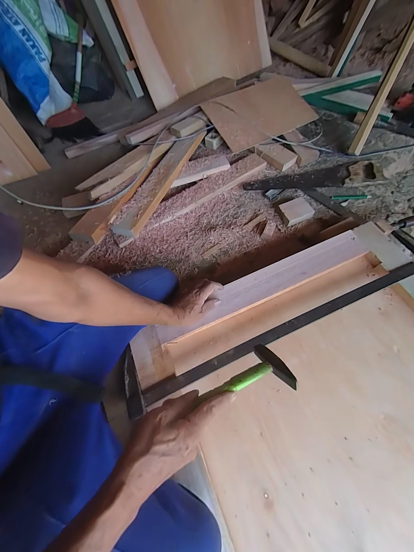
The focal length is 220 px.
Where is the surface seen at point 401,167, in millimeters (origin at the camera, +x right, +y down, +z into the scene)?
(760, -423, 845)

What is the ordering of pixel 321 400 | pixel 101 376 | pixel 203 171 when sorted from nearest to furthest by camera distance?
pixel 101 376 → pixel 321 400 → pixel 203 171

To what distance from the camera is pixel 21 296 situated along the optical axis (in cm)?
25.1

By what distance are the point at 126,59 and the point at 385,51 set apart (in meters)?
1.332

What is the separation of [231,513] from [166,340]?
0.338 meters

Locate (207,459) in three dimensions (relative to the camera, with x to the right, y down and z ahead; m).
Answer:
(0.001, 0.368, 0.435)

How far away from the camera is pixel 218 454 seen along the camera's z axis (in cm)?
43.6

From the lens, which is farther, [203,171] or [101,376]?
[203,171]

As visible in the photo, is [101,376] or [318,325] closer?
[101,376]

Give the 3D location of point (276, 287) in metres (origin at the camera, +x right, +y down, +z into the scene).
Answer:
(0.178, 0.030, 0.555)

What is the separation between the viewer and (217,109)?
34.79 inches

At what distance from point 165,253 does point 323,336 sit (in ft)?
1.698

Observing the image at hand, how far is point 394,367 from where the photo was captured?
0.487m

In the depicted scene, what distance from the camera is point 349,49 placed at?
1.008m

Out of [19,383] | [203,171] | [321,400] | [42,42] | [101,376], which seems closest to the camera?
[19,383]

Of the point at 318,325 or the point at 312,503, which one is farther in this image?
the point at 318,325

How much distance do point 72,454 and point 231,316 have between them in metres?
0.384

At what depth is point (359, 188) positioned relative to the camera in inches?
30.82

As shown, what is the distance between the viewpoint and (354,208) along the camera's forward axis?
756mm

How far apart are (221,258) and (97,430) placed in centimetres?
52.0

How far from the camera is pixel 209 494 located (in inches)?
15.31

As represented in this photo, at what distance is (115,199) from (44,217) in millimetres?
410

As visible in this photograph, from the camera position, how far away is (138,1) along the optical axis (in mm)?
943
